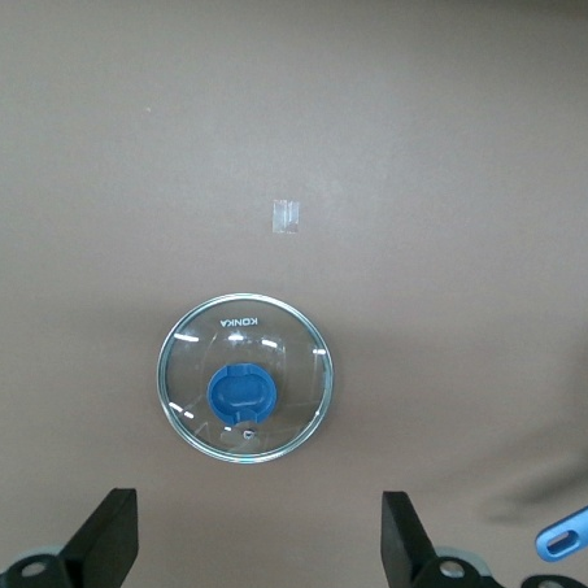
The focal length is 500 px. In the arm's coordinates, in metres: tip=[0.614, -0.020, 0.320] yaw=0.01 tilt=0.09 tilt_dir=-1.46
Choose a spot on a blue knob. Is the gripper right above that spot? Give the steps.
Blue knob: pixel (240, 388)
Spot straight below the gripper: (278, 322)
Offset right in the image ≈ -0.033 m
Offset up in the image ≈ -0.050 m
Image right, in the arm's axes = (cos(yaw), sin(yaw)) = (cos(0.01), sin(0.01)) = (1.000, 0.010)
Image up, in the arm's axes = (-sin(yaw), cos(yaw)) = (-0.010, 1.000)
Move = offset right * image right + offset up * image up = -0.033 * (1.000, 0.010) + (-0.050) * (-0.010, 1.000) = (-0.033, -0.050) m
Target = tip + move = (0.614, -0.020) + (-0.033, -0.050) = (0.581, -0.070) m
Length of the move = sqrt((-0.033)^2 + (-0.050)^2) = 0.060 m
Lined up (within 0.02 m)? 0.060 >= 0.02, so no
